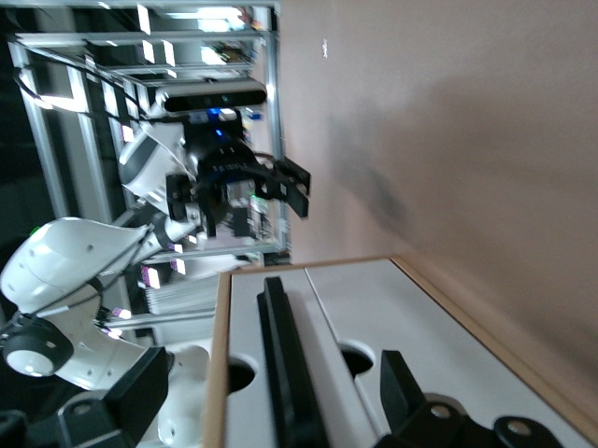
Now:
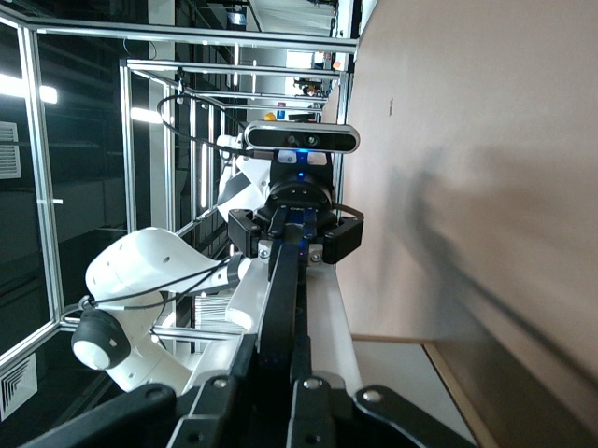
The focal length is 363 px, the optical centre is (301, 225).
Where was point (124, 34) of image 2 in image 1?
[5, 1]
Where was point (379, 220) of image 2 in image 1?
[327, 166]
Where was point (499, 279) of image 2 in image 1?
[451, 178]
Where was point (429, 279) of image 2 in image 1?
[385, 203]
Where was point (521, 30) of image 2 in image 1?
out of view
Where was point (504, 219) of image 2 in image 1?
[448, 122]
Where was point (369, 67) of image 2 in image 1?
[293, 16]
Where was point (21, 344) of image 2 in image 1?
out of view
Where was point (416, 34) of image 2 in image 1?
out of view
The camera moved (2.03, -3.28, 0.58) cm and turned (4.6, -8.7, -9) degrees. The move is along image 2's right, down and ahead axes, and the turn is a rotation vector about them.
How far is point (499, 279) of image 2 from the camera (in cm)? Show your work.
In image 1: (451, 178)
Lens distortion: small
Without the rotation = (451, 178) rotated by (-4.6, 8.7, 9) degrees = (523, 235)
Parallax in y = 235 - 279 = -44 px
Pixels from centre = 235 - 225 = 10 px
Depth = (focal length * move down - pixels from centre * move ahead) / parallax = (363 * (-3.28) - 10 * 0.58) / (-44) = (-1190.64 - 5.8) / (-44) = -1196.44 / (-44) = 27.2 cm
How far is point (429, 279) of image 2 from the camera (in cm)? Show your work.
In image 1: (385, 203)
Lens distortion: small
Without the rotation = (385, 203) rotated by (-4.6, 8.7, 9) degrees = (446, 250)
Parallax in y = 250 - 279 = -29 px
Pixels from centre = 250 - 225 = 25 px
Depth = (focal length * move down - pixels from centre * move ahead) / parallax = (363 * (-3.28) - 25 * 0.58) / (-29) = (-1190.64 - 14.5) / (-29) = -1205.14 / (-29) = 41.6 cm
